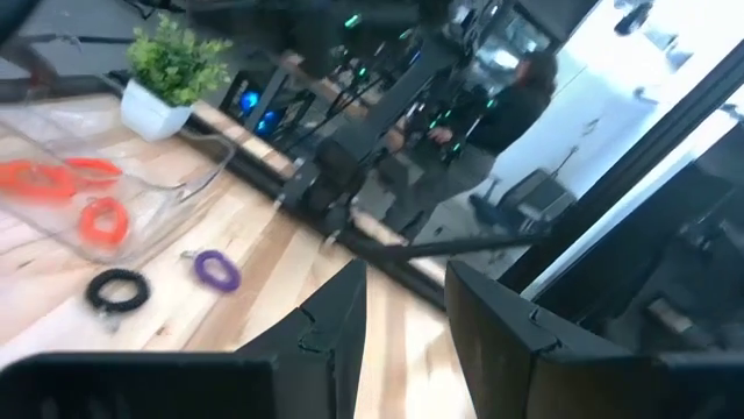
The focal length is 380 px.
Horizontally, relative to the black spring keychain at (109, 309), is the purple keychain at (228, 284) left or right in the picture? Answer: Right
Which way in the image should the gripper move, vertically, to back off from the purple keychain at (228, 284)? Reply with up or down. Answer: Up
